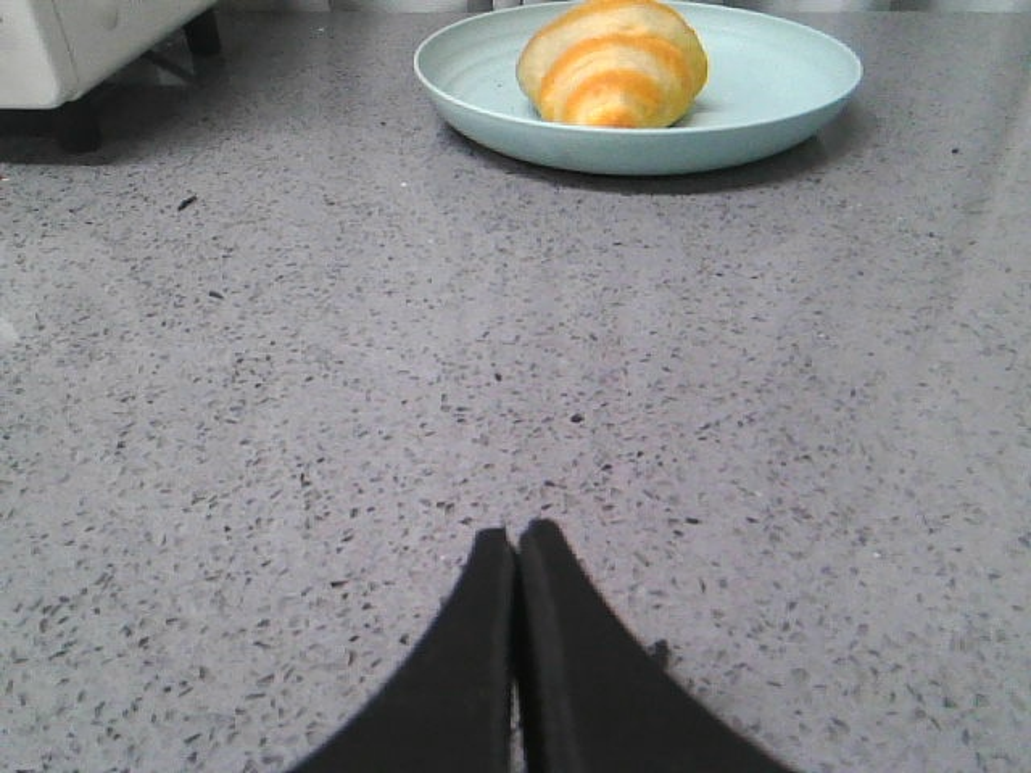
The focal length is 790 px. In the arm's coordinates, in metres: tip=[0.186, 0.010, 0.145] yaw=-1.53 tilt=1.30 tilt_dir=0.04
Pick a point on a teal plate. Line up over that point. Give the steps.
Teal plate: at (772, 89)
Where the gripper would land: (533, 734)
Gap right in the image ≈ 0.129 m
Gap up in the image ≈ 0.314 m
Image right, in the arm's axes = (cos(yaw), sin(yaw)) = (cos(-1.53), sin(-1.53)) = (0.041, -0.999)
Image up, in the arm's axes = (-sin(yaw), cos(yaw)) = (0.999, 0.041)
Move = gap right × image right + gap up × image up = 0.129 × (0.041, -0.999) + 0.314 × (0.999, 0.041) = (0.319, -0.116) m
Goal = tip + move = (0.186, 0.010) + (0.319, -0.116) = (0.505, -0.106) m
Distance to move = √(0.319² + (-0.116)²) = 0.339 m
Lined up to begin with (within 0.02 m)? 0.339 ≥ 0.02, so no
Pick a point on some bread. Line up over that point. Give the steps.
Bread: at (612, 62)
Where the gripper would land: (533, 734)
Gap right in the image ≈ 0.044 m
Gap up in the image ≈ 0.258 m
Image right, in the arm's axes = (cos(yaw), sin(yaw)) = (cos(-1.53), sin(-1.53)) = (0.041, -0.999)
Image up, in the arm's axes = (-sin(yaw), cos(yaw)) = (0.999, 0.041)
Move = gap right × image right + gap up × image up = 0.044 × (0.041, -0.999) + 0.258 × (0.999, 0.041) = (0.260, -0.033) m
Goal = tip + move = (0.186, 0.010) + (0.260, -0.033) = (0.446, -0.023) m
Distance to move = √(0.260² + (-0.033)²) = 0.262 m
Lined up to begin with (within 0.02 m)? 0.262 ≥ 0.02, so no
